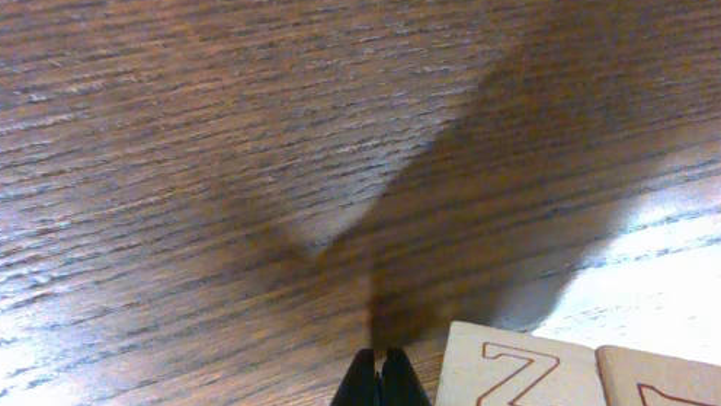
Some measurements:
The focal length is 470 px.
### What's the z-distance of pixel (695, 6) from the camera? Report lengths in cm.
Depth: 9.0cm.

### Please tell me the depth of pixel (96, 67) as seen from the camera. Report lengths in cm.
It's roughly 6.7cm from the lens.

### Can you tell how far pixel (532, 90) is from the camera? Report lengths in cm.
It's 8.7cm away.

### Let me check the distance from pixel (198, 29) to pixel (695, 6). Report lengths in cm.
It's about 9.3cm.

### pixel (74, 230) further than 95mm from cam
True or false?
false

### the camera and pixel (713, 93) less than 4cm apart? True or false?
false

